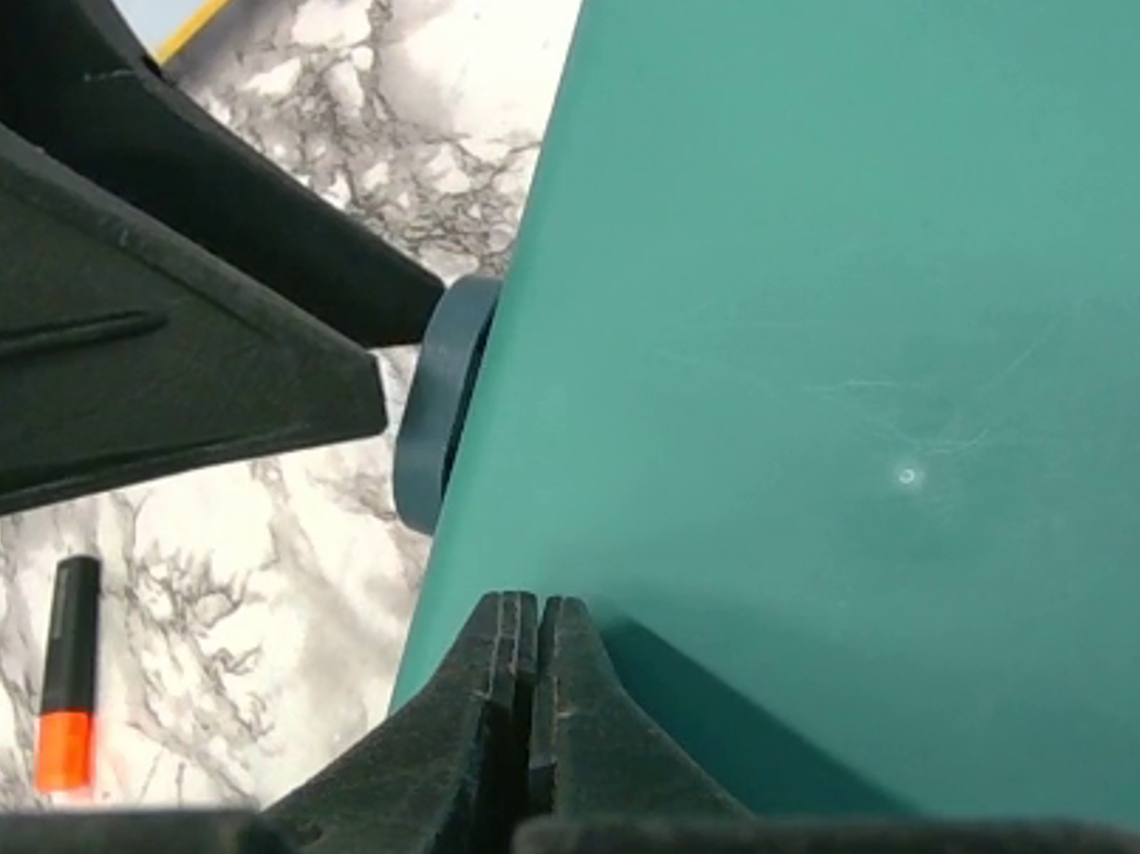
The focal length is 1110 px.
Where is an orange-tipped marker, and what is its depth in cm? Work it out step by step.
Location: (72, 665)
Edge pixels: (63, 791), (73, 559)
Apparent span = sqrt((73 - 63)**2 + (791 - 559)**2) = 232 px
Physical span ~ 10.4 cm
Distance from the camera = focal length * physical span / apparent span = 1110 * 10.4 / 232 = 49.8 cm
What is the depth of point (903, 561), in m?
0.135
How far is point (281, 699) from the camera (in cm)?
42.4
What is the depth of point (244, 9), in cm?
53.8
